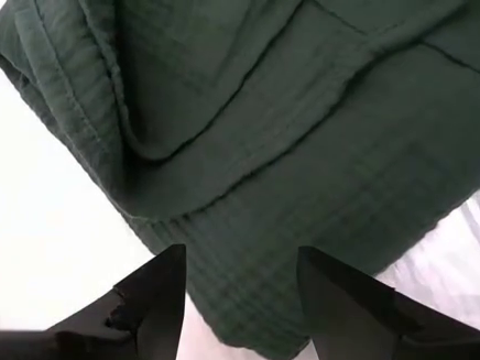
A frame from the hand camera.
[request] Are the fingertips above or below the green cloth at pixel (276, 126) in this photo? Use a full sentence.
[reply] The fingertips appear below the green cloth at pixel (276, 126) in the photo.
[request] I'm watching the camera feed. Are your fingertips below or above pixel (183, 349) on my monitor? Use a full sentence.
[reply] The fingertips appear above pixel (183, 349) in the photo.
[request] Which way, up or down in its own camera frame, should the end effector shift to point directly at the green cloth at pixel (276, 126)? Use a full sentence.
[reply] To face the green cloth head-on, the arm should shift in its camera frame up.
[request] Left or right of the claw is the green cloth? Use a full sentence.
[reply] To center on the green cloth, the arm must translate right.
